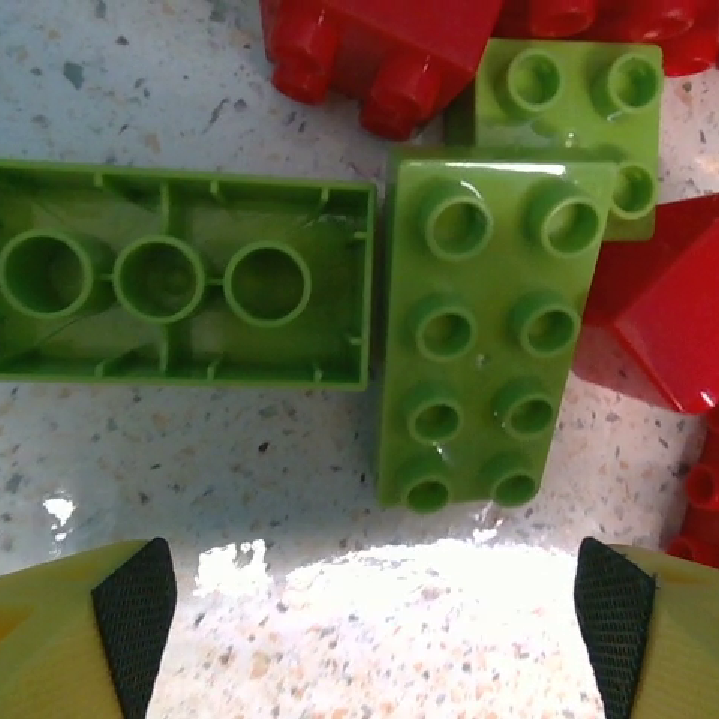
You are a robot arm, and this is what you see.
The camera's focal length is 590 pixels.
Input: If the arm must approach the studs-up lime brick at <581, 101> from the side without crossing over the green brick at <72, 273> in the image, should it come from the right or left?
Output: Right
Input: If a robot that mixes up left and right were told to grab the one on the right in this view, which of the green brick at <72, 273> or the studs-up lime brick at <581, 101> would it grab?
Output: The green brick
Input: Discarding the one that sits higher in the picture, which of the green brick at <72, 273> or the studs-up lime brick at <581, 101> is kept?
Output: The green brick
